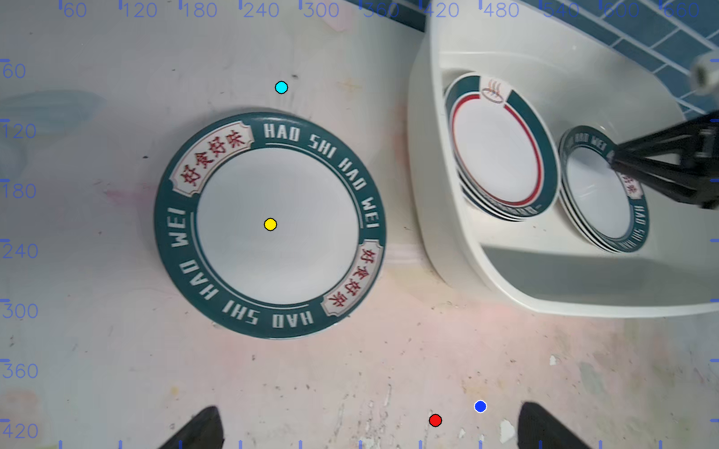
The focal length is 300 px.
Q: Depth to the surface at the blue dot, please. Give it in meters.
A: Approx. 0.280 m
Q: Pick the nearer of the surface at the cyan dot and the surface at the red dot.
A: The surface at the red dot
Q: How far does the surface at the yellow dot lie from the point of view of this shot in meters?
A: Approx. 0.261 m
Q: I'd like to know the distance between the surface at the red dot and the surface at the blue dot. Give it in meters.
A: Approx. 0.053 m
